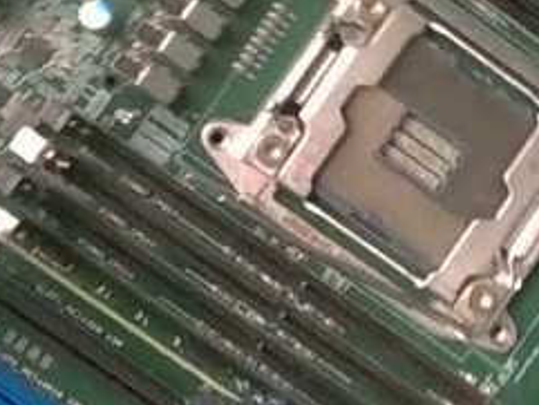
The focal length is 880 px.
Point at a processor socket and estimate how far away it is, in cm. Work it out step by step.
Pixel: (417, 153)
Opposite edges: (337, 265), (501, 35)
Span in the image = √((501 - 337)² + (265 - 35)²) = 282 px
True span ≈ 7.7 cm
Depth = focal length × true span / span in the image = 880 × 7.7 / 282 = 24.0 cm
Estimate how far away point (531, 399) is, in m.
0.243
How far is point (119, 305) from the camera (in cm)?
23.7
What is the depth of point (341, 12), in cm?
23.4
